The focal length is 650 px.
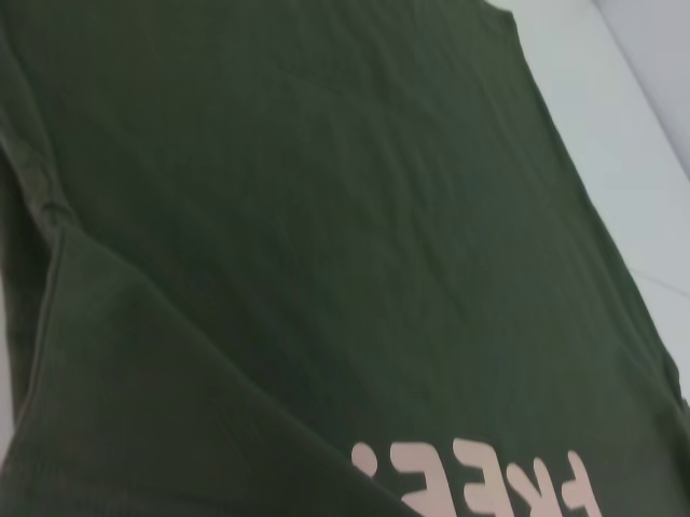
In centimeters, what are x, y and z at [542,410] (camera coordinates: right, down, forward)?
(11.1, 8.1, 35.7)

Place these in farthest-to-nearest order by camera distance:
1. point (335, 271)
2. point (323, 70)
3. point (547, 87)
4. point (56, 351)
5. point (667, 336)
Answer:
point (547, 87), point (667, 336), point (323, 70), point (335, 271), point (56, 351)

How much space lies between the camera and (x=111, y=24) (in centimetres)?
29.2

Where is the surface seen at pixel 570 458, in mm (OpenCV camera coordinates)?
(124, 104, 352)

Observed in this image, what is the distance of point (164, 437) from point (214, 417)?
18mm

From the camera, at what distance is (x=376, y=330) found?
0.30 meters

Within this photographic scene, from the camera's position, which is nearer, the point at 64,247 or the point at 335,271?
the point at 64,247

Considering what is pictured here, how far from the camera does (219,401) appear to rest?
0.734ft

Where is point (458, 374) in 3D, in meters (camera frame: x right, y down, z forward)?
(0.060, 0.056, 0.326)

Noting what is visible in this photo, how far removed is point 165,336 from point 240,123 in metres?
0.13

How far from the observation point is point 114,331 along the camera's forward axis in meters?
0.21

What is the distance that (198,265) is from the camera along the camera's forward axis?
25.4cm

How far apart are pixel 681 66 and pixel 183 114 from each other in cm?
83.5

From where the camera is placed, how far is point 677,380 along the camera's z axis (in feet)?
1.55

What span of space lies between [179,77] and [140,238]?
9.8cm

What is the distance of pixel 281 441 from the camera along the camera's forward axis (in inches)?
9.09

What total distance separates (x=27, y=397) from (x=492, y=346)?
0.24 m

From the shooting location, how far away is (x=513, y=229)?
447 mm

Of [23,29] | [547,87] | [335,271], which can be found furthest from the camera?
[547,87]

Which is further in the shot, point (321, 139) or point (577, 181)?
point (577, 181)

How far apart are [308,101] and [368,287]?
0.383 ft

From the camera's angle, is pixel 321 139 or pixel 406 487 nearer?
pixel 406 487

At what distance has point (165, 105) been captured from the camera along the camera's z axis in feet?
0.95
